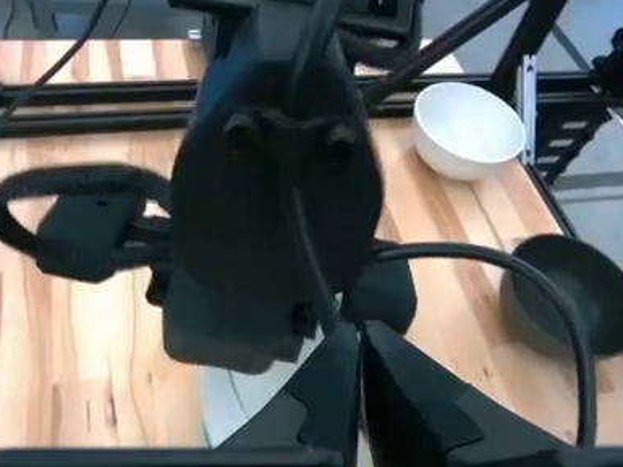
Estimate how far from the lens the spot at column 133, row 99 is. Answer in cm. 70.1 cm.
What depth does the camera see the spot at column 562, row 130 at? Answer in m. 0.897 m.
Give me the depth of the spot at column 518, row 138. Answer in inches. 27.2 in.
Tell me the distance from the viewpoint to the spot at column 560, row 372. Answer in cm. 57.1 cm.
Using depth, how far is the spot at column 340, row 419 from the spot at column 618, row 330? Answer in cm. 59.2 cm.
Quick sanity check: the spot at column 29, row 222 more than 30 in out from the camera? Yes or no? No.
